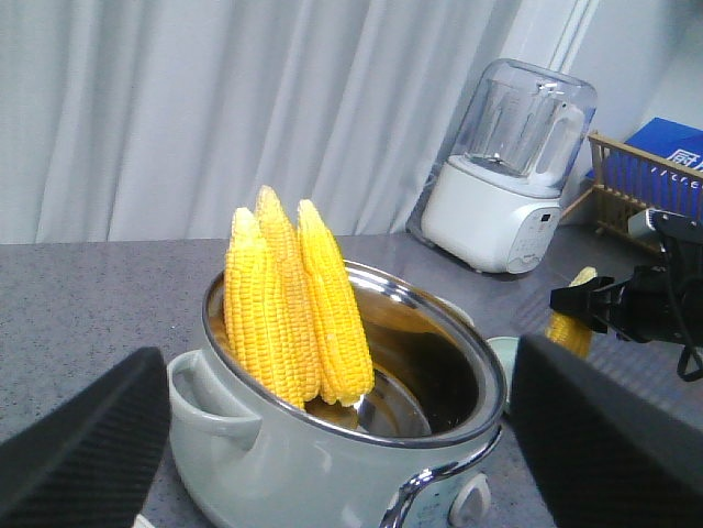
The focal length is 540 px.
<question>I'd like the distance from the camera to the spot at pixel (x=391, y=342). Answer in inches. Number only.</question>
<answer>20.0</answer>
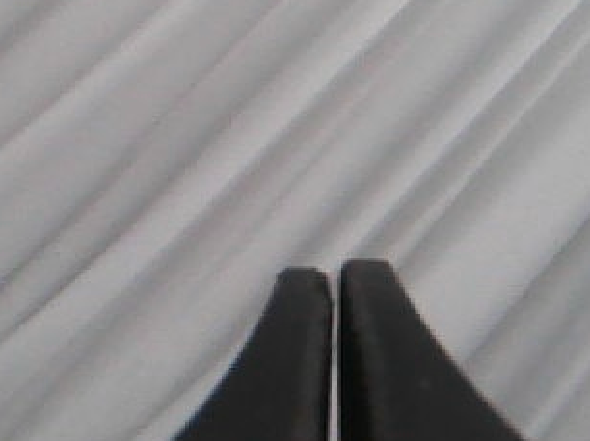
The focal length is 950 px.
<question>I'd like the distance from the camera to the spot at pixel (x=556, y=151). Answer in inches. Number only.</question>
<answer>34.8</answer>
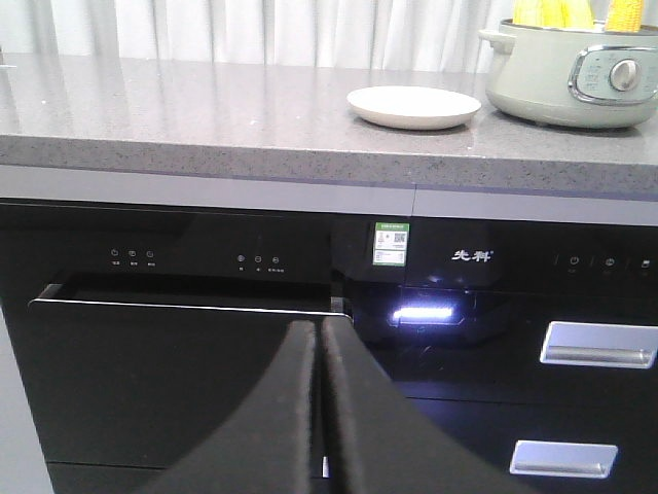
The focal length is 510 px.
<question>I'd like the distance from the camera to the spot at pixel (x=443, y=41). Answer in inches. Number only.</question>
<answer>45.7</answer>
